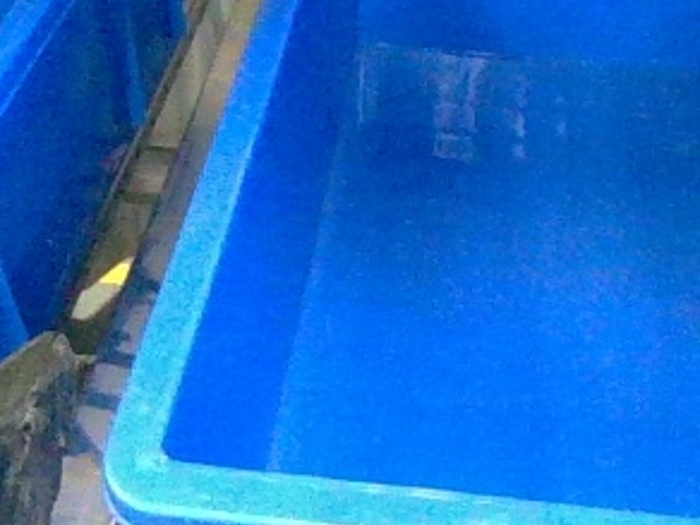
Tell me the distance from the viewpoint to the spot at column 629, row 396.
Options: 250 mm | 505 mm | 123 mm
505 mm
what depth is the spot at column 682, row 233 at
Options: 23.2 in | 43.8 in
23.2 in
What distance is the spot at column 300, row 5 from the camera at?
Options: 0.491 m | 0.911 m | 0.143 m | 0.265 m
0.491 m
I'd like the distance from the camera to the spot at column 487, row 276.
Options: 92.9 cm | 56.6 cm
56.6 cm
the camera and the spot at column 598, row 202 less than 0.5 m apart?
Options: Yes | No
No
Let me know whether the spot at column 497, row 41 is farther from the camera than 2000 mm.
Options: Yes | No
No
